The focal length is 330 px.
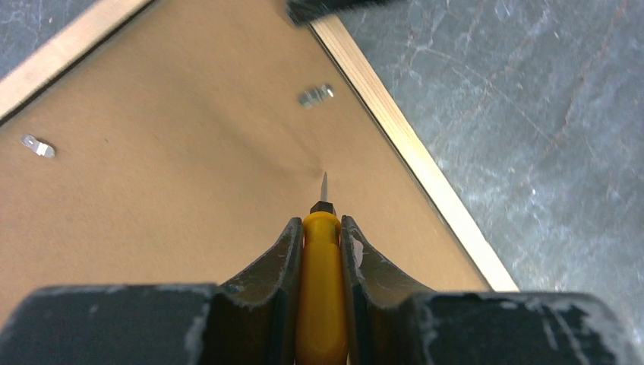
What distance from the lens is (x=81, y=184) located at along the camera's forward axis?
210 mm

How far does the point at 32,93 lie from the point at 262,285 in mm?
224

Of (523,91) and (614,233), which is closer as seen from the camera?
(523,91)

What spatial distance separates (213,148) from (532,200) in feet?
0.741

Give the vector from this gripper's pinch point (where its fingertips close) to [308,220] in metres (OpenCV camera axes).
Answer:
(-0.006, -0.004, -0.016)

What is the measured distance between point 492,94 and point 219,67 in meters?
0.181

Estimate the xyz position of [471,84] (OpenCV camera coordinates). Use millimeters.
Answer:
(97, -67, 221)

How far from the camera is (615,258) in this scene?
0.813 feet

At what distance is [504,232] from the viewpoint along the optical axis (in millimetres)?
240

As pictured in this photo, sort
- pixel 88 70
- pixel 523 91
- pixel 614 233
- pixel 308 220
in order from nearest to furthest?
pixel 308 220 → pixel 88 70 → pixel 523 91 → pixel 614 233

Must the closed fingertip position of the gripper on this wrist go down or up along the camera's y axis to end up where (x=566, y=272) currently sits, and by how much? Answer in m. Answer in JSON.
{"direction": "down", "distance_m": 0.049}

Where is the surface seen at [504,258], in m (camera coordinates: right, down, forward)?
(0.132, 0.055, 0.243)

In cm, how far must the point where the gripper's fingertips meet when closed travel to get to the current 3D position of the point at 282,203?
7.4

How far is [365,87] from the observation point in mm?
208

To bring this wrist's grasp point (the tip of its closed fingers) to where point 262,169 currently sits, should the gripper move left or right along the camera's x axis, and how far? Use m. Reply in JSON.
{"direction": "left", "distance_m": 0.040}

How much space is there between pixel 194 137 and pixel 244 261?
0.292 feet

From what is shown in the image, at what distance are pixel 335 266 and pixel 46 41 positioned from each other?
0.767ft

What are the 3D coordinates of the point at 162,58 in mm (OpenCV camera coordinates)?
(-100, -76, 199)

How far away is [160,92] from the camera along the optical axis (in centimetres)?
20.2

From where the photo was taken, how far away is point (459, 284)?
23.5cm

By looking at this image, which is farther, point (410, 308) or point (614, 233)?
point (614, 233)

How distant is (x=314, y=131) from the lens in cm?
21.1

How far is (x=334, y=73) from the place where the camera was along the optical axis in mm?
205

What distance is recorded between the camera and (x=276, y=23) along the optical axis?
0.199 m

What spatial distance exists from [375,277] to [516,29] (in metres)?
0.216

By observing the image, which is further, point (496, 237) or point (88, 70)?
point (496, 237)

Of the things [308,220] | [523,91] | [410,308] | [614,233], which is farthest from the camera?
[614,233]
